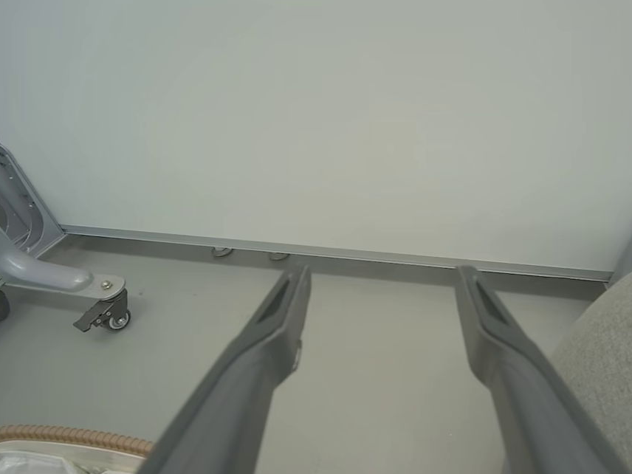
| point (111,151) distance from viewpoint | 0.569 metres |
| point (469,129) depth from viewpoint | 0.391 metres |
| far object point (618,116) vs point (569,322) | point (569,322) |
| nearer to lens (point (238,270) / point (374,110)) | point (374,110) |
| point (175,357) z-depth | 0.543 metres |
